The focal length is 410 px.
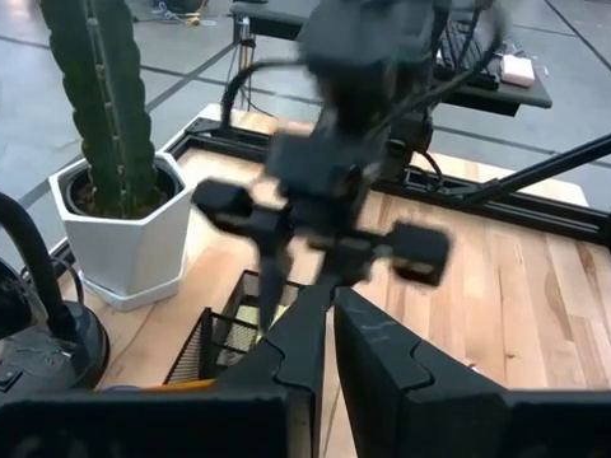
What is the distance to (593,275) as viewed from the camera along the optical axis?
60.5 cm

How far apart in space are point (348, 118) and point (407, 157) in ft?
1.419

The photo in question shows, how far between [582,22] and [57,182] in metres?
6.303

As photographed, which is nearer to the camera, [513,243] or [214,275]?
[214,275]

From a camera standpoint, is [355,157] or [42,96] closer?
[355,157]

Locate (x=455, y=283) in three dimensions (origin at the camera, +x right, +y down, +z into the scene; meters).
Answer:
(0.202, 0.073, 0.562)

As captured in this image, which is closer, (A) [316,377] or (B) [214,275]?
(A) [316,377]

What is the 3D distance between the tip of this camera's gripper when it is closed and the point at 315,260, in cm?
45.9

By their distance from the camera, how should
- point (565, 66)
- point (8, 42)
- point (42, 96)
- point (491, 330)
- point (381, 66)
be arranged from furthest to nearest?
point (565, 66) > point (8, 42) > point (42, 96) > point (491, 330) > point (381, 66)

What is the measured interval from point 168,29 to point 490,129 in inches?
110.58

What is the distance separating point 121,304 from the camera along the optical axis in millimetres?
454

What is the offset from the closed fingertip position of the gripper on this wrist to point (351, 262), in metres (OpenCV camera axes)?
(0.023, 0.002, 0.159)

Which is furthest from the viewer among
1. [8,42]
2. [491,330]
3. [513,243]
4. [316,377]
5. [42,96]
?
[8,42]

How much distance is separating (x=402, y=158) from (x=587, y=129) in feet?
9.275

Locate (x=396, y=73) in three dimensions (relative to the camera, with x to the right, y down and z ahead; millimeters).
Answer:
(55, -95, 252)

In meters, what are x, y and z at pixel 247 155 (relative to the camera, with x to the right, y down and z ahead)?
(-0.103, -0.129, 0.726)

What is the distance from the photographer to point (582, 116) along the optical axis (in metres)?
2.988

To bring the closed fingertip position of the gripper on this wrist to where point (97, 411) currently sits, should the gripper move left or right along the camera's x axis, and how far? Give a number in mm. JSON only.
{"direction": "left", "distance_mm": 24}

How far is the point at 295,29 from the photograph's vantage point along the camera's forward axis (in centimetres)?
97.2

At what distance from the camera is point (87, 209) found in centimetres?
40.7

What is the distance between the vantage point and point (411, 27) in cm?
25.3

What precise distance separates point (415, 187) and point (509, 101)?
0.462 m

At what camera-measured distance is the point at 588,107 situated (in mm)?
3118

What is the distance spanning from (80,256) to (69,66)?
190mm

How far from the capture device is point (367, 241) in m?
0.277

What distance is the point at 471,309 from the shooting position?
1.739 ft

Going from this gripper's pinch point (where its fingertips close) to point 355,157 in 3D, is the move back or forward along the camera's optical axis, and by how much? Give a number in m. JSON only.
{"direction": "forward", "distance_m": 0.127}
